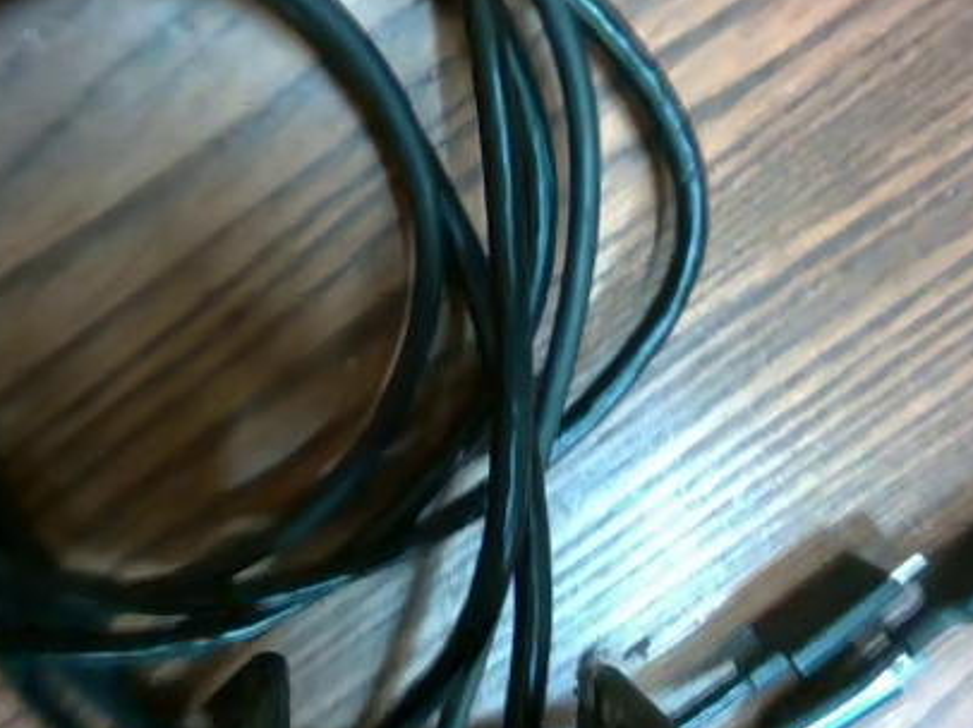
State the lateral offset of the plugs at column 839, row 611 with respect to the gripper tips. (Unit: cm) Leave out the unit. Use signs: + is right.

7.2

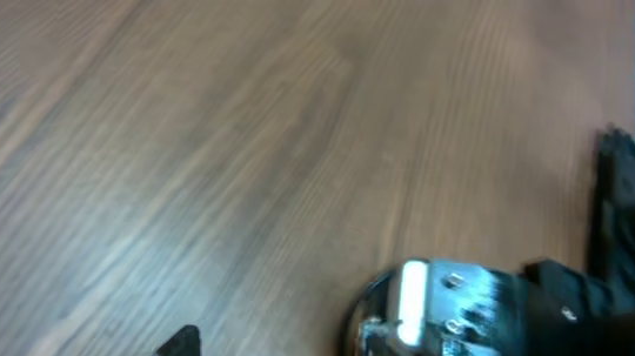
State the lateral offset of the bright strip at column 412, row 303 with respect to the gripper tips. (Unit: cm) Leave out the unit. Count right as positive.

5.7

